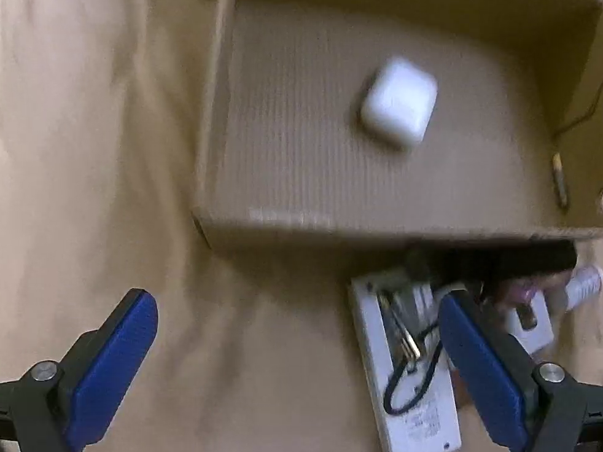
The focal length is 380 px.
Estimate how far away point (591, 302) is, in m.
0.230
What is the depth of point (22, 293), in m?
0.165
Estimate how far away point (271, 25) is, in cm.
24.0
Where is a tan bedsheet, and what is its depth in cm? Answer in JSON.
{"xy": [239, 445], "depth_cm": 16.7}
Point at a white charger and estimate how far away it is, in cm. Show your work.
Pixel: (399, 104)
Edges: (371, 87), (430, 117)
Size in the image = √((430 - 371)² + (117 - 87)²) = 66 px
True size ≈ 4.1 cm
Depth = focal length · true size / size in the image = 380 · 4.1 / 66 = 23.6 cm
